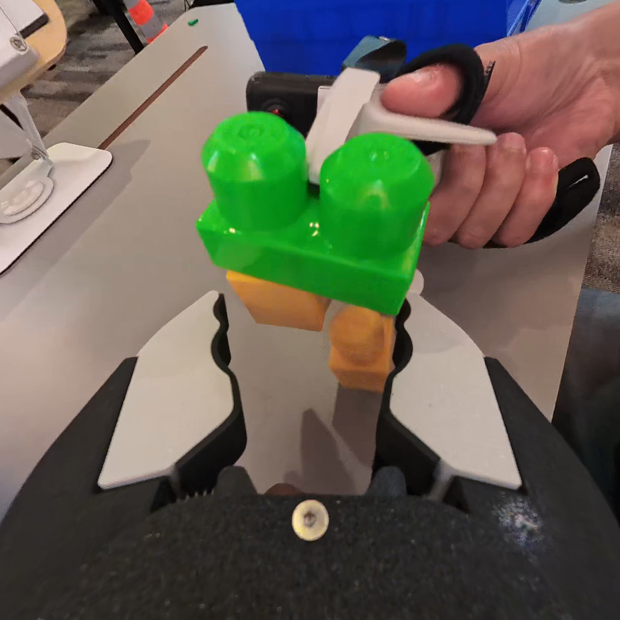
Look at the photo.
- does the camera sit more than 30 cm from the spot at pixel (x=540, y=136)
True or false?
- false
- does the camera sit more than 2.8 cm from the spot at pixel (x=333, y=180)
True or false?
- true
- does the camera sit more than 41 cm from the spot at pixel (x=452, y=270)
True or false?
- false
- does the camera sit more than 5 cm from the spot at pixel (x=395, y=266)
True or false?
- true
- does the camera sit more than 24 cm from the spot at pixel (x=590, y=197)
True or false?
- false
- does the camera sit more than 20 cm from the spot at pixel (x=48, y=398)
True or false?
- true
